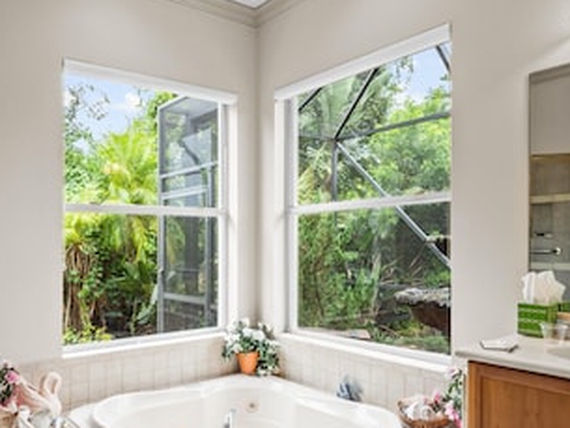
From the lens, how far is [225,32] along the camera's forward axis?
3472 millimetres

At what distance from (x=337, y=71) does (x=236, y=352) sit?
1849 mm

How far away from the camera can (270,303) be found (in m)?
3.48

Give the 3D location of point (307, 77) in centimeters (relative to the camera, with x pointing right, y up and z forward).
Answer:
(11, 84, 332)

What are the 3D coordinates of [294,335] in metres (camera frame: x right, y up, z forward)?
(0.04, -0.81, 3.40)

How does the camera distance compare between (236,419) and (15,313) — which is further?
(236,419)

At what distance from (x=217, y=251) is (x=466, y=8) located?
1.98m

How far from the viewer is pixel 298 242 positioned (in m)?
3.52

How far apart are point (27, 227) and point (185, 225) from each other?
108 cm

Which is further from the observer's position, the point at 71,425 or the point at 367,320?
the point at 367,320

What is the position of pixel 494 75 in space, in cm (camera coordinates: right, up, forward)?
(91, 61, 254)

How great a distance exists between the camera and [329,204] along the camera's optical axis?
3312 millimetres

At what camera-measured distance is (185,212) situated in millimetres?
3308

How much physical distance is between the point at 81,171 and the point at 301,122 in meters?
1.51

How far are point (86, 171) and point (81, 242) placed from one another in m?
0.43

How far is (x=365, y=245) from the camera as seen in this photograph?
125 inches

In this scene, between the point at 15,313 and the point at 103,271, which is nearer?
the point at 15,313

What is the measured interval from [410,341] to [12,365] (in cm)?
214

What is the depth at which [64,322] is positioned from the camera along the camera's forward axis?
9.08 ft

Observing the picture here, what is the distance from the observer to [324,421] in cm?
281

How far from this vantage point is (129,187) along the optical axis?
3.11 m
